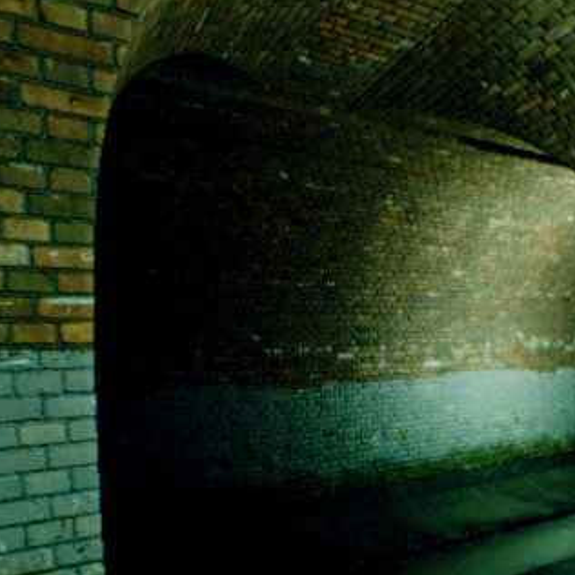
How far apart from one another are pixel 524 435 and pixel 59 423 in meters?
9.29

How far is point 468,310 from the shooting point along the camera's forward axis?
948cm

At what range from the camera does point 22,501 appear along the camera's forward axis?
2.17 metres

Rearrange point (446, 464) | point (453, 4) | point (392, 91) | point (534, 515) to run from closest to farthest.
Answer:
point (453, 4) → point (392, 91) → point (534, 515) → point (446, 464)

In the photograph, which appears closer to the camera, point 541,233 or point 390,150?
point 390,150

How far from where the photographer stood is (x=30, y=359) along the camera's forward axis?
7.50 ft

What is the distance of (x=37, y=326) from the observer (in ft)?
7.59

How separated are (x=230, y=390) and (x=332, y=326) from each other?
5.75 ft

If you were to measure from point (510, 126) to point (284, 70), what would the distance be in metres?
2.02

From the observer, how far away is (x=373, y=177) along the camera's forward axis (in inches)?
295

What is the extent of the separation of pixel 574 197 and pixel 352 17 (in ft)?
17.1

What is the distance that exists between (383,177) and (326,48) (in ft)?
8.71

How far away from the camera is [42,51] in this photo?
240 cm

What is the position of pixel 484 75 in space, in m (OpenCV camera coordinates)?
(1.68, -1.72, 5.07)

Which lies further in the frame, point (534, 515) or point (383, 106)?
point (534, 515)

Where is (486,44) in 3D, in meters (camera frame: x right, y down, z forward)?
(1.60, -1.85, 4.80)

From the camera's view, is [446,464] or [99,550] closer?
[99,550]

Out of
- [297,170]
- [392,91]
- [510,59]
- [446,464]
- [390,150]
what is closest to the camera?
[510,59]

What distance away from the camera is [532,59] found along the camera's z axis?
4.73 m

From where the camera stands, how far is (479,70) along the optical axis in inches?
199

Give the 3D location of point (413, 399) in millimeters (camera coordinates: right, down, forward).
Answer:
(2026, 1779, 8875)

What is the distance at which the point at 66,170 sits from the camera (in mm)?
2430

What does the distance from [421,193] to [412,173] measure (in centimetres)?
48
